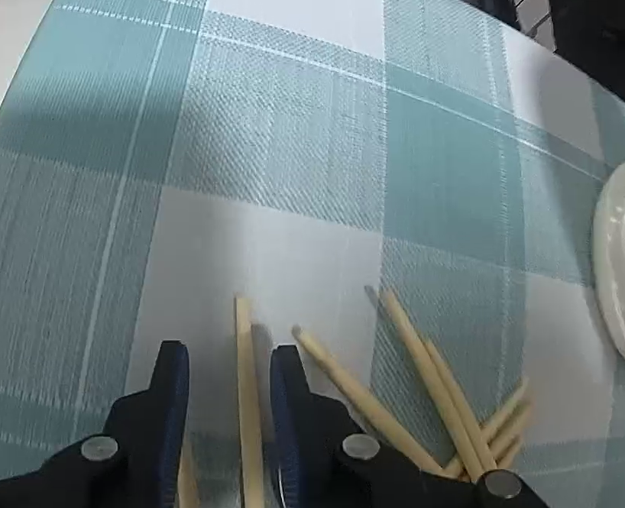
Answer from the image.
- Tell me if the teal plaid tablecloth near column 264, row 121 is nearer to the camera than 37 centimeters.
Options: No | Yes
- Yes
- How far is point column 176, row 204 from where the picture was taken?
Options: 7.0 centimeters | 1.9 centimeters | 13.6 centimeters | 3.6 centimeters
- 13.6 centimeters
- Tell me how far into the scene point column 5, row 301 sits, measured from the camera.
Options: 22.4 centimeters | 11.1 centimeters | 45.3 centimeters
- 11.1 centimeters
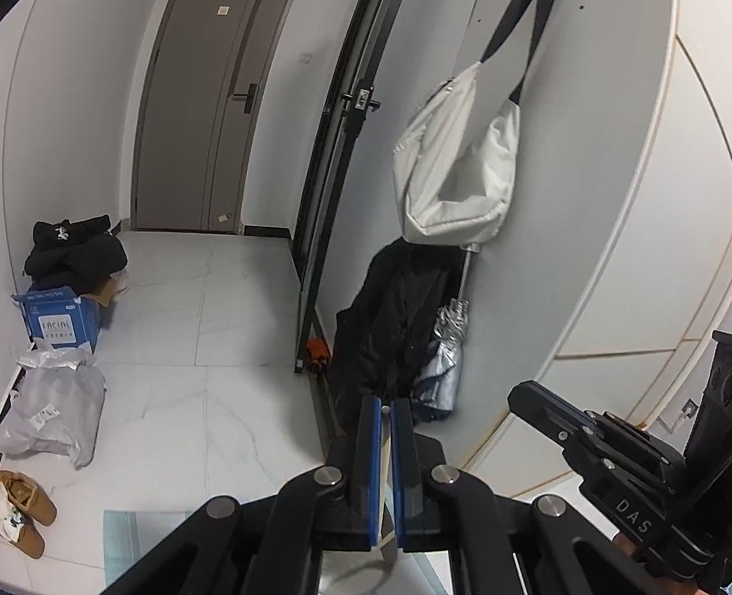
- Tell me if the white utensil holder near column 352, row 579 is nearer to the camera than 10 centimeters.
Options: Yes | No
- No
- How far is point column 349, row 365 from where the picture was taken?
Options: 69.4 centimeters | 44.0 centimeters
- 69.4 centimeters
- Tell me how far into the scene point column 293, row 435 sits, measured from the camera.
Options: 49.4 centimeters | 101.4 centimeters | 24.1 centimeters
- 101.4 centimeters
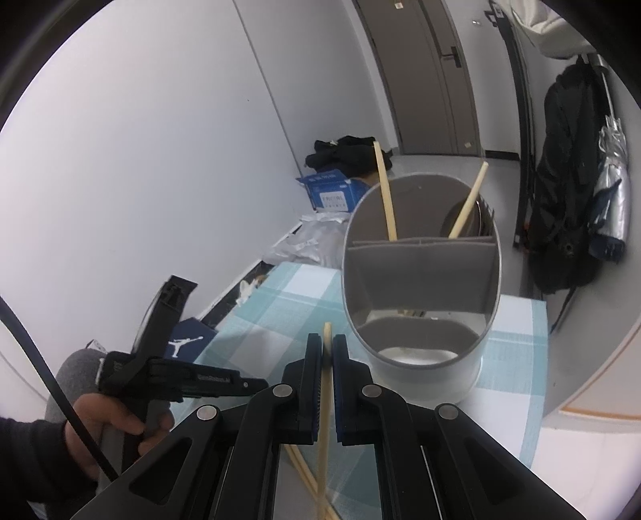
- Tell me if the holder near column 421, row 272 is nearer to the camera than 40 centimeters.
Options: Yes | No
- Yes
- How far is point column 273, row 120 from where the picture was taken?
Options: 109.9 centimeters | 214.7 centimeters | 419.3 centimeters | 56.3 centimeters
- 109.9 centimeters
- Tell me how far into the scene point column 211, row 185 sits, measured from the camera.
Options: 54.7 centimeters | 159.1 centimeters | 93.3 centimeters
- 93.3 centimeters
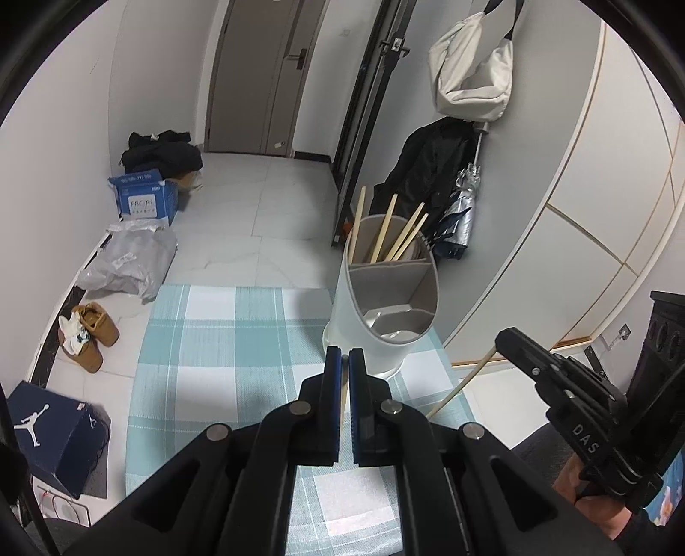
- Tell me if the black coat near column 427, row 167 is nearer to the camera than 20 centimeters.
Options: No | Yes
- No
- How far is the teal checked tablecloth near column 206, row 341 from where the picture was taken?
Options: 30.5 centimeters | 14.6 centimeters | 44.1 centimeters | 21.1 centimeters
- 30.5 centimeters
- Tell me how far into the scene the blue carton near column 145, row 199 sits, measured from the camera.
Options: 93.9 centimeters | 199.1 centimeters | 44.3 centimeters
- 93.9 centimeters
